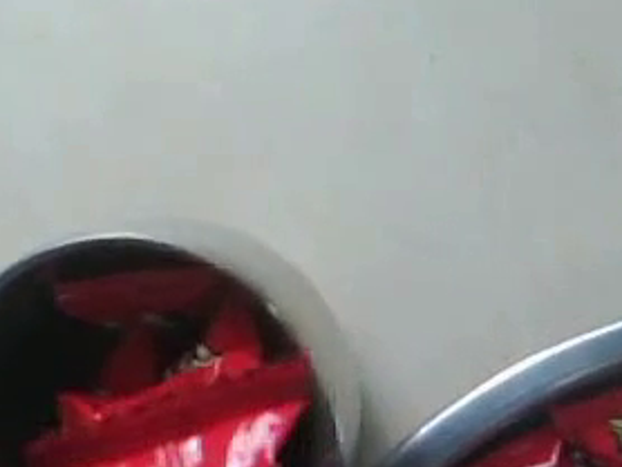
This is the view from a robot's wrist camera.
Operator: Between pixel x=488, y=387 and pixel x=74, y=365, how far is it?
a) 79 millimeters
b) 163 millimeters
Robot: a
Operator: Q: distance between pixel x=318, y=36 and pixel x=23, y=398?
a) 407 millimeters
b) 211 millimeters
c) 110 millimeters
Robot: c
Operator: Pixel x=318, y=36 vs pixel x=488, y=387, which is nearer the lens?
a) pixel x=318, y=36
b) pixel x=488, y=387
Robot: b
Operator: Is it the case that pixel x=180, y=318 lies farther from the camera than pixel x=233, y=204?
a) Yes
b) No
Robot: b
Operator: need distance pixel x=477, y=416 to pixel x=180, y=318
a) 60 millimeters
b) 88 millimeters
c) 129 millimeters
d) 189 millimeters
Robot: a
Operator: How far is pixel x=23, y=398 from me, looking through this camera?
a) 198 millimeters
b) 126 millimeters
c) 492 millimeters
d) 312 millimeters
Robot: a
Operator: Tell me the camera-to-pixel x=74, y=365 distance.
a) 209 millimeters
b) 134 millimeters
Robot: a
